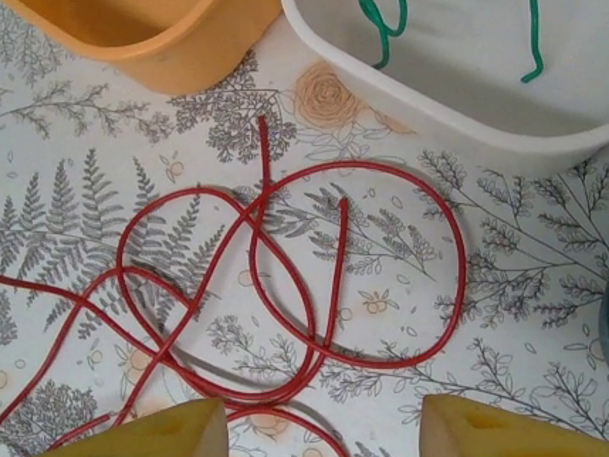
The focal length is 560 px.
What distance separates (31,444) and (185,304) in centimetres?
10.5

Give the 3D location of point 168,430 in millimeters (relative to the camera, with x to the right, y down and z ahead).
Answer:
(-19, 29, 80)

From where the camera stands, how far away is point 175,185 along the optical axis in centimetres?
29.6

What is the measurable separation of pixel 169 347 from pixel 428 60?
0.621 feet

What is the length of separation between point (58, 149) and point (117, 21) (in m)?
0.084

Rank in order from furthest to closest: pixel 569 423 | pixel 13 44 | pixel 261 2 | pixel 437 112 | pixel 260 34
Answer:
pixel 13 44 → pixel 260 34 → pixel 261 2 → pixel 569 423 → pixel 437 112

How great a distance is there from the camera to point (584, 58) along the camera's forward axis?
0.829ft

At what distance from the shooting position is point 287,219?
0.275m

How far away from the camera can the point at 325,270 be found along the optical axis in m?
0.264

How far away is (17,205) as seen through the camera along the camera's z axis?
31.9 cm

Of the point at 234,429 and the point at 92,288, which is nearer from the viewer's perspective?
the point at 234,429

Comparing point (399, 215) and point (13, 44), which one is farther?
point (13, 44)

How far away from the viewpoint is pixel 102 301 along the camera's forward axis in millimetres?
290

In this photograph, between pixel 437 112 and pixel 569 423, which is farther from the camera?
pixel 569 423

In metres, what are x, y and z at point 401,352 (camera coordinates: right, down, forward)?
(0.043, 0.055, 0.246)

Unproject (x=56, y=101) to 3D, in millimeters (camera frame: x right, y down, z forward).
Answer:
(-148, -76, 330)

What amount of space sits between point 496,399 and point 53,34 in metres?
0.256

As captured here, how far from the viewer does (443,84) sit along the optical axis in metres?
0.267

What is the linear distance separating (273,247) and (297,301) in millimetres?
28

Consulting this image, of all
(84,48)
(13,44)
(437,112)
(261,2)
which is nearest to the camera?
(437,112)

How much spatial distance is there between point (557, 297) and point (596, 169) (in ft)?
0.199

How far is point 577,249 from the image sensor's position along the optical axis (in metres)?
0.237

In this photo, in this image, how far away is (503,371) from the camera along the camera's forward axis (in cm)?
23.3
